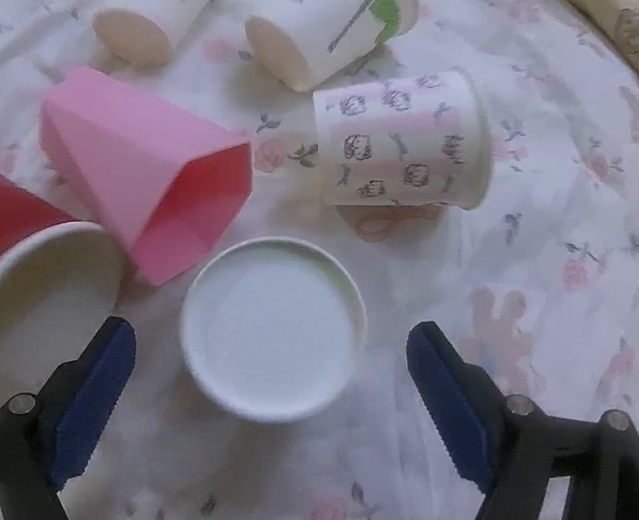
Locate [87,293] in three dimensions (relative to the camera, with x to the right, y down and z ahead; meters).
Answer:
(-0.099, 0.017, 0.146)

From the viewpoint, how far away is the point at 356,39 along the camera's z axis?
177 mm

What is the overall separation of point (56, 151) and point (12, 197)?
0.039m

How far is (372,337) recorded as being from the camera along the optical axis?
0.179 meters

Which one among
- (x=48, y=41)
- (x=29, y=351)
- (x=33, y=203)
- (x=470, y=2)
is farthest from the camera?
(x=470, y=2)

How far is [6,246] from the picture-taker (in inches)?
3.35

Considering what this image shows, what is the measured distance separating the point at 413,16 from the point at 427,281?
0.484ft

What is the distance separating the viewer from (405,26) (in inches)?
7.52

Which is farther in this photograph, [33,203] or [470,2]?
[470,2]

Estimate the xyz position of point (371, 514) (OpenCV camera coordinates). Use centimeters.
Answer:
(2.8, 12.0, 15.4)

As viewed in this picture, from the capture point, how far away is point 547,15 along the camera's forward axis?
0.259 meters

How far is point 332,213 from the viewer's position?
0.192 metres

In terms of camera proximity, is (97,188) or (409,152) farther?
(409,152)

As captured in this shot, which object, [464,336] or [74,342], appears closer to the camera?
[74,342]

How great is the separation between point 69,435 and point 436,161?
151 millimetres

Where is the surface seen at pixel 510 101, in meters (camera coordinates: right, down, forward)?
(0.139, -0.106, 0.234)

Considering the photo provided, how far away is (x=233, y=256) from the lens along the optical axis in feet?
0.361

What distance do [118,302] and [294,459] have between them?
0.355ft

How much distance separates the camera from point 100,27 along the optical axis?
0.162m

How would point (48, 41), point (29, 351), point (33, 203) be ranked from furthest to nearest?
1. point (48, 41)
2. point (29, 351)
3. point (33, 203)

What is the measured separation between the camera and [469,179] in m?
0.151

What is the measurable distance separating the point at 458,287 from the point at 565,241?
0.090m

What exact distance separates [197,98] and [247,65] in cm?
3.7
